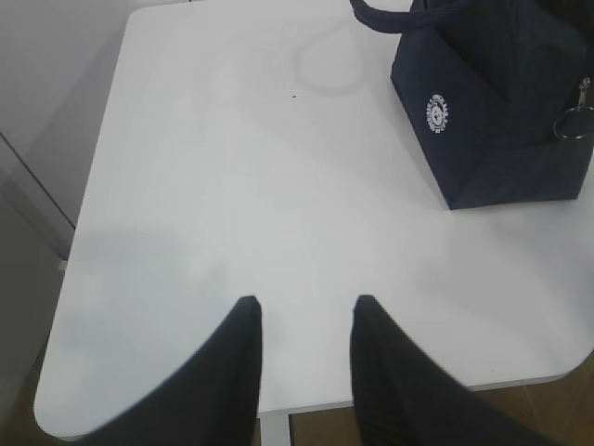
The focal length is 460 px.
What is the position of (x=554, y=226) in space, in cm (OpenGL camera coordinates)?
(18.0, -1.3, -32.2)

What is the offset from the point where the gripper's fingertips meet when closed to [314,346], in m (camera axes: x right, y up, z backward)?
(0.008, -0.049, -0.160)

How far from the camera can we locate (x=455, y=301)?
29.1cm

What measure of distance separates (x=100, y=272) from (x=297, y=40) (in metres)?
0.317

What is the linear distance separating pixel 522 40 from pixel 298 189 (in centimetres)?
18.5

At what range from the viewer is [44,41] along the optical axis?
0.510 m

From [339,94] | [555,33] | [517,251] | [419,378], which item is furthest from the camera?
[339,94]

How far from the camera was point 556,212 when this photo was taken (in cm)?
32.9

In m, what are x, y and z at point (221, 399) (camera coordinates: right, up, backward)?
(-0.012, -0.030, -0.073)

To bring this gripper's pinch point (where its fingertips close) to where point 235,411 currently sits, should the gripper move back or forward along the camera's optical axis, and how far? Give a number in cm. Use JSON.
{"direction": "back", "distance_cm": 3.9}

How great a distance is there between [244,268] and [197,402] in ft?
0.815

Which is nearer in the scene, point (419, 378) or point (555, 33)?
point (419, 378)

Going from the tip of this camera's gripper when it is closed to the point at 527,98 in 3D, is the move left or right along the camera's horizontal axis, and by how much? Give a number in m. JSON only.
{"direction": "right", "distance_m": 0.121}

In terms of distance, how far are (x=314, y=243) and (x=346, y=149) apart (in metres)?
0.100

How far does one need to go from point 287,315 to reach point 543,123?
189mm

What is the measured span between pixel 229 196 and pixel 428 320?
174 millimetres

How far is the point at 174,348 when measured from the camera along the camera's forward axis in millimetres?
286

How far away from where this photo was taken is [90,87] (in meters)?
0.568

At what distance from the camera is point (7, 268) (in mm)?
665

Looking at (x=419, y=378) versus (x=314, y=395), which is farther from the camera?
(x=314, y=395)

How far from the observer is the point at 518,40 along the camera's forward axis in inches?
9.13

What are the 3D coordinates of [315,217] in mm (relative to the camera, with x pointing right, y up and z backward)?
(14, -8, -342)

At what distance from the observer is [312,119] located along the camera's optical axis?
16.29 inches

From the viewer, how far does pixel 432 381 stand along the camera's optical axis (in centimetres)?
7.8

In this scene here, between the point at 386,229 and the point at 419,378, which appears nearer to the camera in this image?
the point at 419,378

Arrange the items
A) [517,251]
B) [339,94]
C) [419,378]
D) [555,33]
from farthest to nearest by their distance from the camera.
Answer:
[339,94] > [517,251] > [555,33] > [419,378]

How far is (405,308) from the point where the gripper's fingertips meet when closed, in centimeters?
18.6
